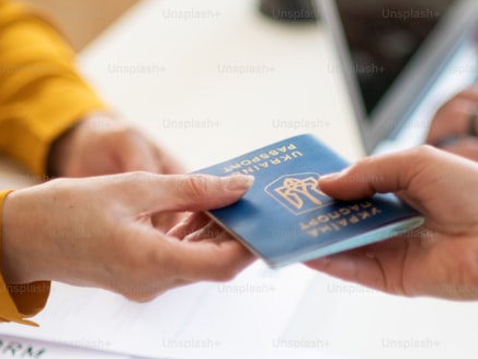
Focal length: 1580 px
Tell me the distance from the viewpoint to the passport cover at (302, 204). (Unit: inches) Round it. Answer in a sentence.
The camera sees the passport cover at (302, 204) at a depth of 38 in.
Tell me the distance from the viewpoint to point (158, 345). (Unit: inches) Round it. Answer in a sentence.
The camera sees point (158, 345) at a depth of 41 in.
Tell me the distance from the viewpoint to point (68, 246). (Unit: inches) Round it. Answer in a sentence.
The camera sees point (68, 246) at a depth of 37 in.
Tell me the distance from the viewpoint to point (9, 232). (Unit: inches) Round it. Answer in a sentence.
The camera sees point (9, 232) at a depth of 37 in.
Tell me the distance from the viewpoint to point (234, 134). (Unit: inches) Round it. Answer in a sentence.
The camera sees point (234, 134) at a depth of 52 in.
